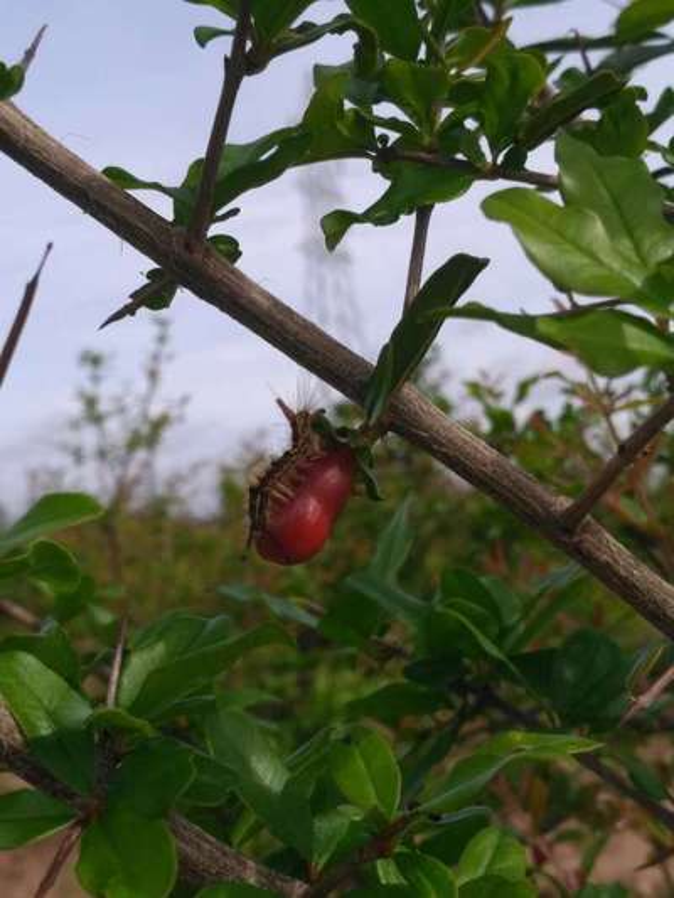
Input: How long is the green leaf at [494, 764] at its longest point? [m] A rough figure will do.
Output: 0.04 m
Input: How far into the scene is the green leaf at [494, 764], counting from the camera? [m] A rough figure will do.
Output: 0.48 m
